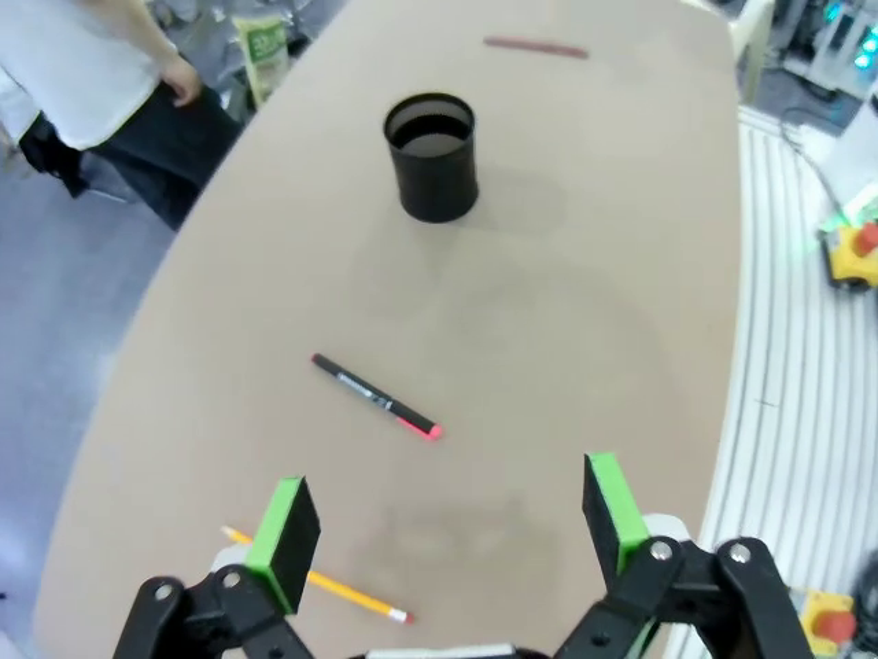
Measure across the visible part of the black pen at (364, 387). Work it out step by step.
Physical size ≈ 13.3 cm
Edge pixels: (314, 355), (438, 435)
Size in the image = √((438 - 314)² + (435 - 355)²) = 148 px
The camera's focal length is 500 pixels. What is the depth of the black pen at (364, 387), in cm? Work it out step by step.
Distance from the camera = focal length · physical size / size in the image = 500 · 13.3 / 148 = 44.9 cm
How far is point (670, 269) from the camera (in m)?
0.451
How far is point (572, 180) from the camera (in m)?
0.496
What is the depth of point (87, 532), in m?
0.400
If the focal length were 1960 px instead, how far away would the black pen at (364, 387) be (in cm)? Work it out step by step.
Distance from the camera = focal length · physical size / size in the image = 1960 · 13.3 / 148 = 176.1 cm
